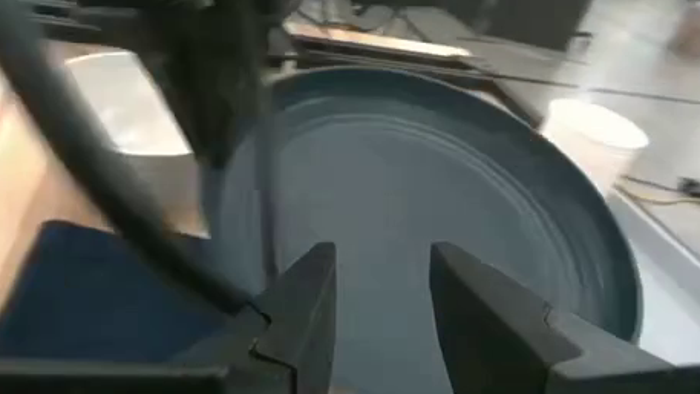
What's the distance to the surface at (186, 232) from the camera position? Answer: 13.7 inches
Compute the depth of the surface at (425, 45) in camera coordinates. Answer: 31.0 inches
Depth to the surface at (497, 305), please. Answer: 3.0 inches
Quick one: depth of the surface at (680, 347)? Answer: 15.1 inches
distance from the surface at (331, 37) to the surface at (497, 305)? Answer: 26.8 inches
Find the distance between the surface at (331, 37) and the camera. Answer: 27.9 inches
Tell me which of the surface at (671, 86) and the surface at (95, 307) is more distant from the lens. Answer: The surface at (671, 86)
